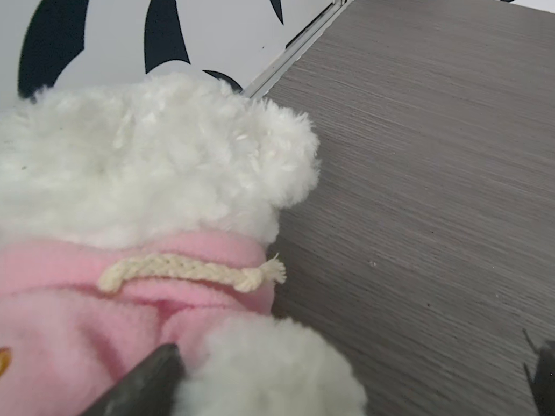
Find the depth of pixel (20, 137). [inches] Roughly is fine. 6 in
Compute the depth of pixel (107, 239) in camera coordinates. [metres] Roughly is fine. 0.14 m
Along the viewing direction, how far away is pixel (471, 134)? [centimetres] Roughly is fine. 26 cm
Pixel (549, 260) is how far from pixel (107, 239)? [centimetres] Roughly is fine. 23 cm
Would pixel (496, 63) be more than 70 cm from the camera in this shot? no
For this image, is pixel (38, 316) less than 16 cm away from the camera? yes
